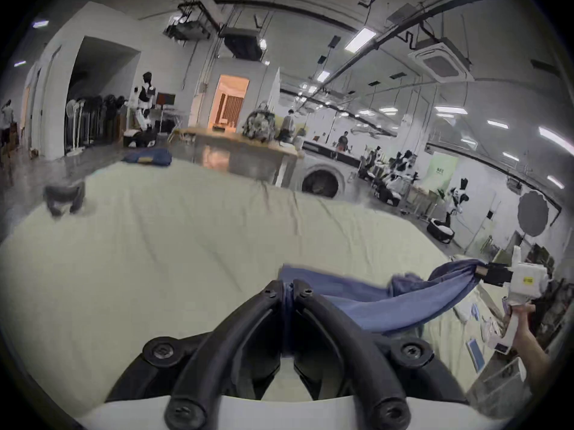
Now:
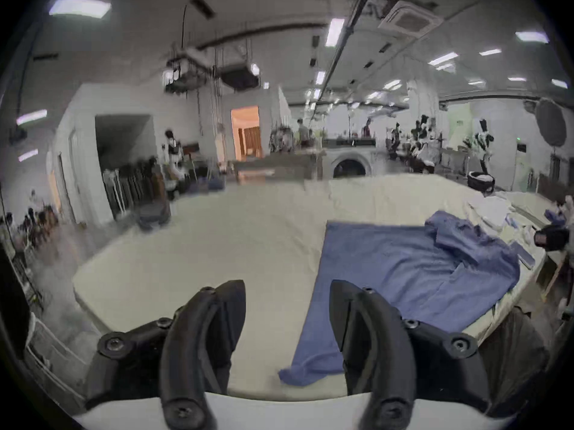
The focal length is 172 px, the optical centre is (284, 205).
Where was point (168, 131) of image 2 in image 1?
[147, 74]
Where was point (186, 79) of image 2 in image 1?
[191, 27]
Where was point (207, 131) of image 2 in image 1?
[190, 86]
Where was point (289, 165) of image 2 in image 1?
[256, 154]
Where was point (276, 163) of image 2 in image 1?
[242, 149]
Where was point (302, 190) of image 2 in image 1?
[263, 198]
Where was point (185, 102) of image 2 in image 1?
[179, 50]
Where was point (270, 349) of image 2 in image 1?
out of view
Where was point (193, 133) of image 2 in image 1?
[174, 84]
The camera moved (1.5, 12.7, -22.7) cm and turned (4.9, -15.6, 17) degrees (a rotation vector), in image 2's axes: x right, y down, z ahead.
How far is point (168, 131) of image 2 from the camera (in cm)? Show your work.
Same point in image 1: (147, 74)
Lens distortion: too large to triangulate
Depth by eye ≈ 299.3 cm
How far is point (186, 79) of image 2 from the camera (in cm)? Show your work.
Same point in image 1: (191, 27)
Lens distortion: too large to triangulate
Depth by eye ≈ 385.3 cm
